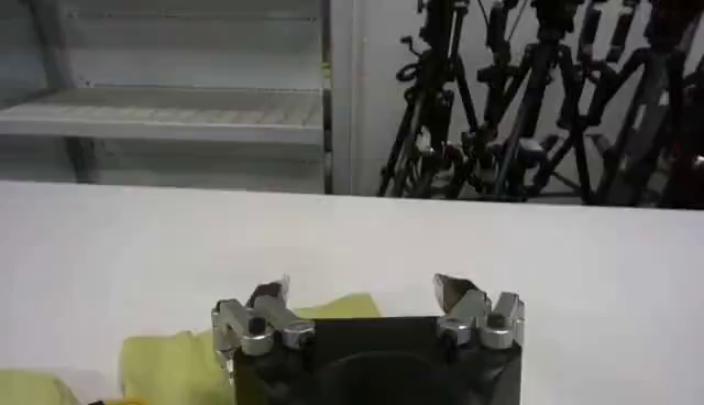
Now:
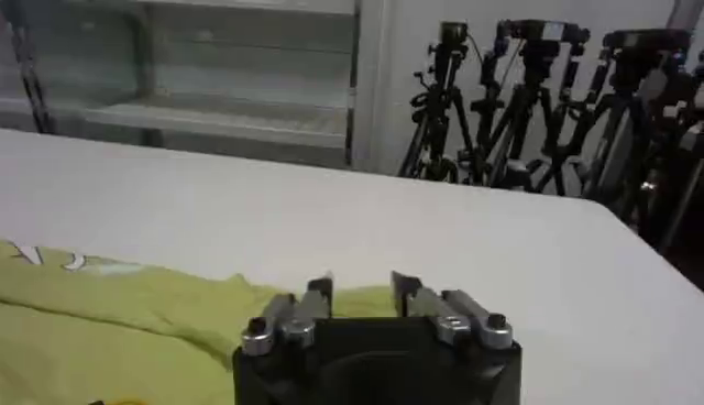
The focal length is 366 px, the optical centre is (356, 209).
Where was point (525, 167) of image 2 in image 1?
[539, 146]
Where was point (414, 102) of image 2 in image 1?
[401, 76]
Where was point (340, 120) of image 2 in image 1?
[314, 106]
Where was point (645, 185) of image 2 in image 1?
[699, 159]
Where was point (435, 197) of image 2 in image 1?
[491, 234]
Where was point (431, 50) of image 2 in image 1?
[422, 6]
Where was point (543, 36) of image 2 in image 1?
out of view
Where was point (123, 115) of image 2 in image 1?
[24, 120]
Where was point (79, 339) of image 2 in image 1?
out of view
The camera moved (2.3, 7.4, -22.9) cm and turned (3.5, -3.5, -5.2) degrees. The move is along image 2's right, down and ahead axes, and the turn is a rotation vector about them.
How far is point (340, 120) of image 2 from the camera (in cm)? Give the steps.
Same point in image 1: (314, 106)
Lens distortion: small
Corrected for the turn = (314, 106) rotated by (-3.5, 3.5, 5.2) degrees = (345, 128)
Shift in y = 128 - 120 = 8 px, too small to triangulate
Depth ~ 126.4 cm
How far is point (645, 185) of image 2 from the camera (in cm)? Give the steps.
Same point in image 1: (699, 159)
Lens distortion: small
Corrected for the turn = (699, 159) rotated by (-3.5, 3.5, 5.2) degrees = (744, 213)
Shift in x = 744 - 645 = 99 px
Pixels from centre = 744 - 356 = 388 px
Depth = (focal length * move right - pixels from centre * move ahead) / shift = (366 * 2.3 - 388 * (-22.9)) / 99 = (841.8 - (-8885.2)) / 99 = 9727 / 99 = 98.3 cm
